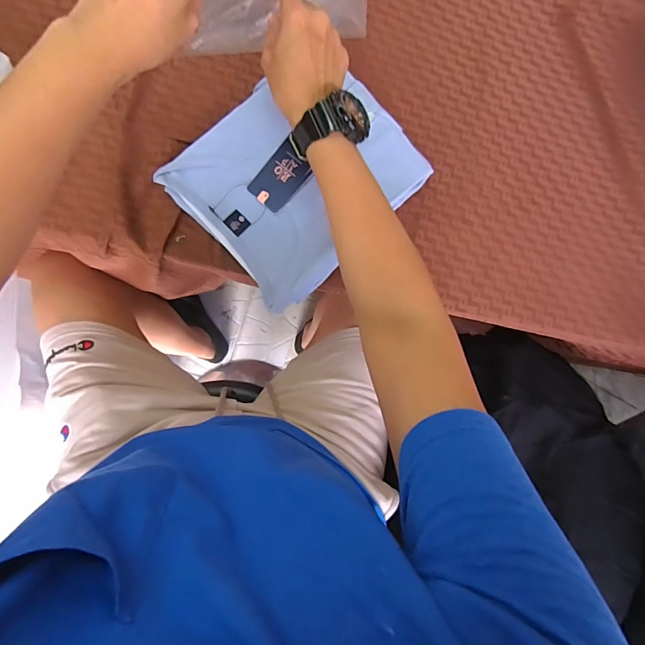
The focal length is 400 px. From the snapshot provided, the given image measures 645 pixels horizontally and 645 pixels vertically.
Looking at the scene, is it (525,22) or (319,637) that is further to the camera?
(525,22)

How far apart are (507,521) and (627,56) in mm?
681

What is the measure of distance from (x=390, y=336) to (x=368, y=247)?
83 mm

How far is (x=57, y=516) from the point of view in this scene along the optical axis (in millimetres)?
238

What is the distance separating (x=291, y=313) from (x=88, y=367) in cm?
63.0

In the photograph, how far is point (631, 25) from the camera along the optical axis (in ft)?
1.822

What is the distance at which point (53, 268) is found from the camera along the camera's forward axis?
60.7cm

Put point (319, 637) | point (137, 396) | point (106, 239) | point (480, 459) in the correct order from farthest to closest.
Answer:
point (137, 396) → point (106, 239) → point (480, 459) → point (319, 637)

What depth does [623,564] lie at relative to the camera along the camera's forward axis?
503mm

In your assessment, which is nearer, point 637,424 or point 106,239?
point 106,239

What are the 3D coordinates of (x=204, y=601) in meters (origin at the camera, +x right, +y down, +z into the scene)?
(-0.071, 0.167, 0.238)

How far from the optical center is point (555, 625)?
171 mm

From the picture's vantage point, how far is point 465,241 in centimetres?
53.1

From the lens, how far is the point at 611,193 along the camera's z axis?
0.556 meters

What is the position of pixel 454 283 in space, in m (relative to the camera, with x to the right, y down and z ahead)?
(0.176, -0.051, 0.526)

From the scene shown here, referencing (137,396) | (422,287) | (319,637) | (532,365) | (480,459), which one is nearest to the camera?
(319,637)

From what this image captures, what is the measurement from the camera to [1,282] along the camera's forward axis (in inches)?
10.83

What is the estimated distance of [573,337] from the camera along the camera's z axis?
538 millimetres

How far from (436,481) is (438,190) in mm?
407

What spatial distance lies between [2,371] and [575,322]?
2.401 feet

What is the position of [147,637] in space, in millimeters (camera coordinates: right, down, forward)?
(-97, 175, 220)

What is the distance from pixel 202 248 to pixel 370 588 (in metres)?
0.397

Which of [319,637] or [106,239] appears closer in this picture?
[319,637]
